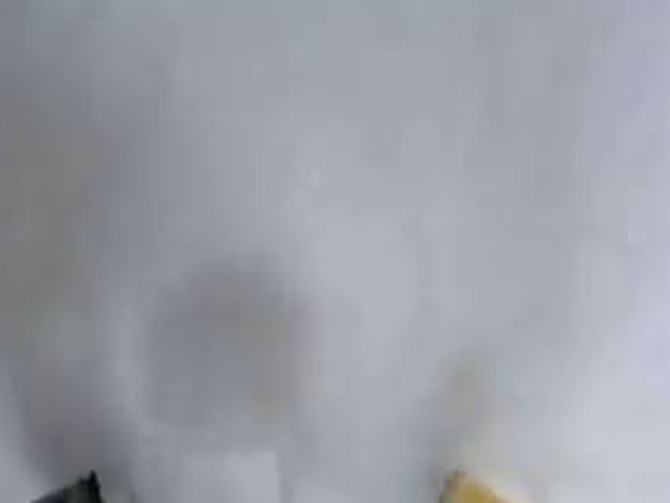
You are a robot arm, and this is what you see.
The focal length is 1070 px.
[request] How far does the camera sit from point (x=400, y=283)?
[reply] approximately 121 mm
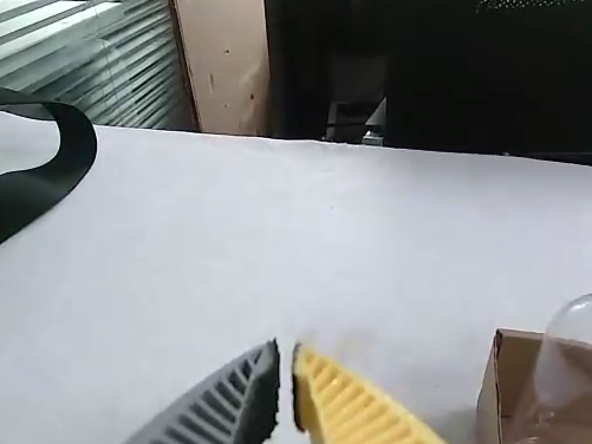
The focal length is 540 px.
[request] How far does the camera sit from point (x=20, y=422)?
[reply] approximately 237 mm
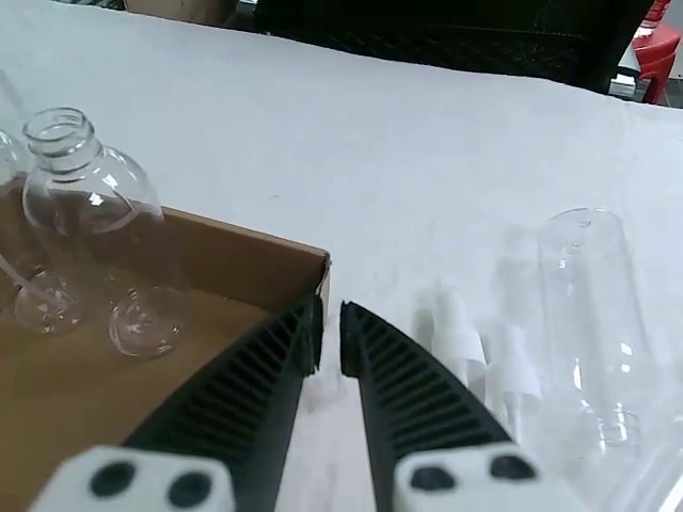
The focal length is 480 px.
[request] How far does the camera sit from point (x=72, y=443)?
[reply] approximately 198 mm
